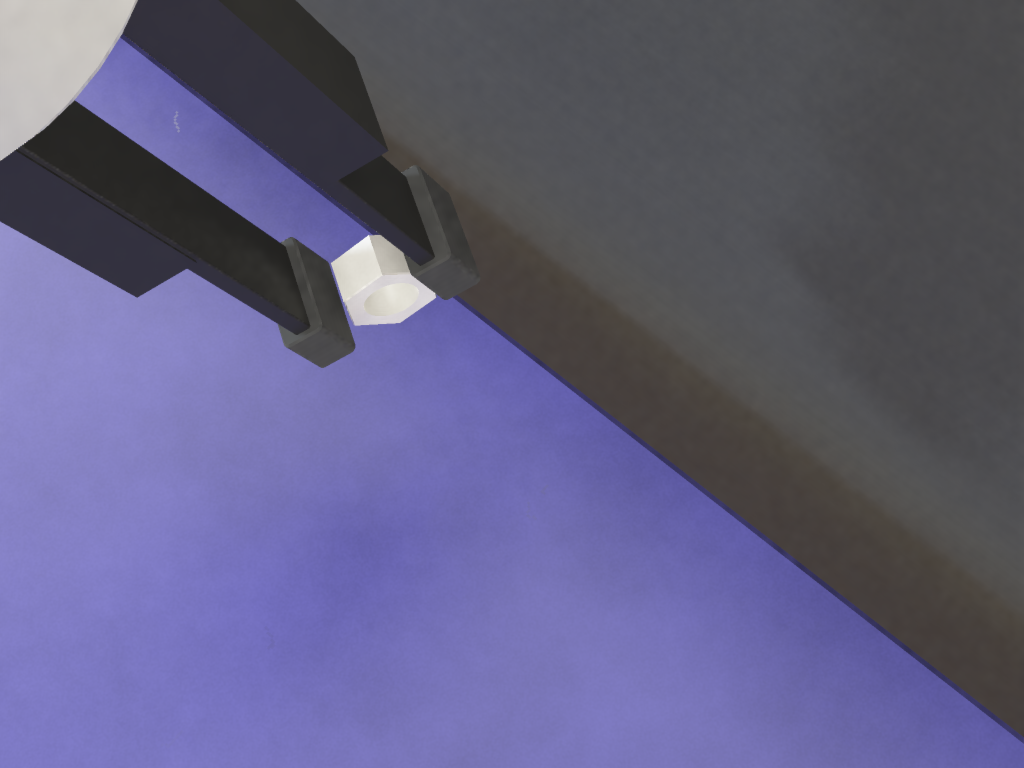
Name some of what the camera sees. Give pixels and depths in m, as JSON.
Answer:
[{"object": "nut", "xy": [378, 283], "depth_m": 0.330}]

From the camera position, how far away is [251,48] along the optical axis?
246 mm

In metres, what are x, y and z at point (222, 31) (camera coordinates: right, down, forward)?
(-0.044, -0.054, 0.241)

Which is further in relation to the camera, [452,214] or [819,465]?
[819,465]

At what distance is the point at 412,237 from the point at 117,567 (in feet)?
0.48

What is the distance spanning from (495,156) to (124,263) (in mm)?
166

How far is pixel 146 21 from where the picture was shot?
23.4 centimetres

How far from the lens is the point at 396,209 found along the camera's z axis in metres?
0.31

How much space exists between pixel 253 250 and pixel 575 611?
138mm

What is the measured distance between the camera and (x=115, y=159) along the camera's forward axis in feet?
0.91

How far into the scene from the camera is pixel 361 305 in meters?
0.34

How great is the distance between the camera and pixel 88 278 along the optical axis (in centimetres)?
43.4

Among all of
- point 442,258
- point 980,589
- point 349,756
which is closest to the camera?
point 442,258

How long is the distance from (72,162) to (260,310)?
0.06 meters

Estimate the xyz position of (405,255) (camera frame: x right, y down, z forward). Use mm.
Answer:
(-22, -26, 321)

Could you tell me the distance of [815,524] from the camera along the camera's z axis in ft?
1.56

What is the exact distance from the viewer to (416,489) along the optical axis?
1.354 ft

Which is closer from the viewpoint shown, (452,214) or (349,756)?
(452,214)
